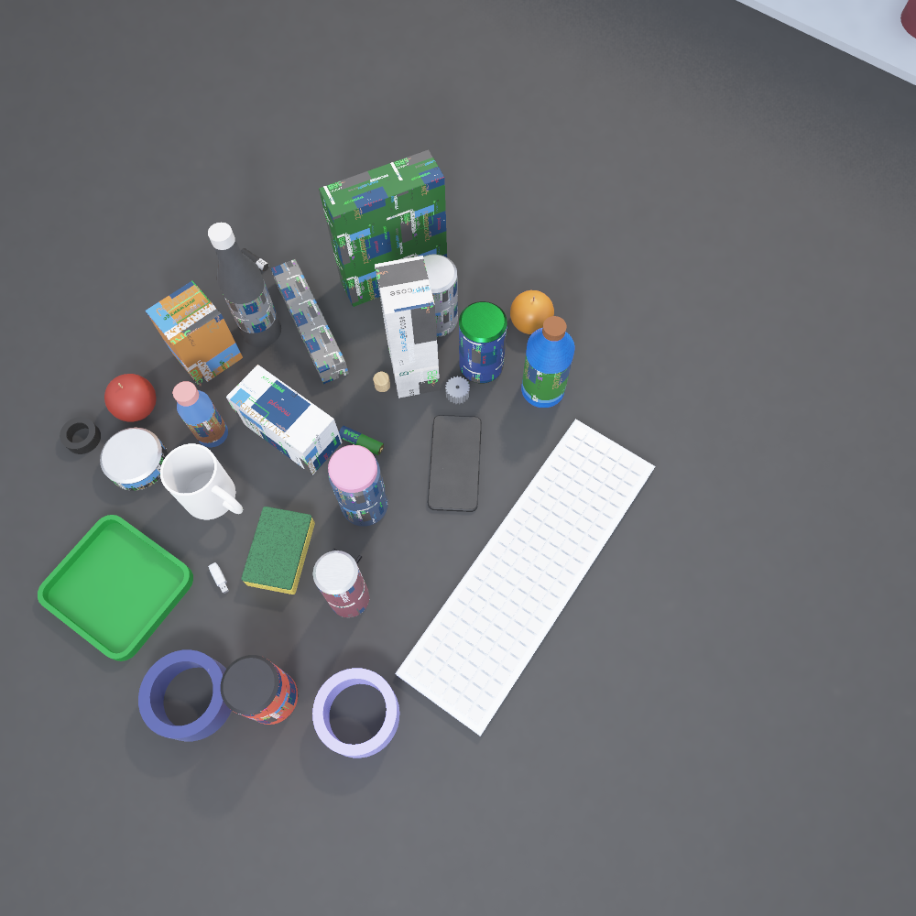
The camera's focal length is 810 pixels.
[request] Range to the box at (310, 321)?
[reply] 119.7 centimetres
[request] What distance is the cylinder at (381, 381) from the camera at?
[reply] 117.4 centimetres
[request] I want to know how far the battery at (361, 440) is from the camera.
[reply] 114.2 centimetres
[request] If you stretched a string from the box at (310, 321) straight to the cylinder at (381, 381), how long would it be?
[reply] 14.2 centimetres
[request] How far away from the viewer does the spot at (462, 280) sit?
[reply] 127.0 centimetres
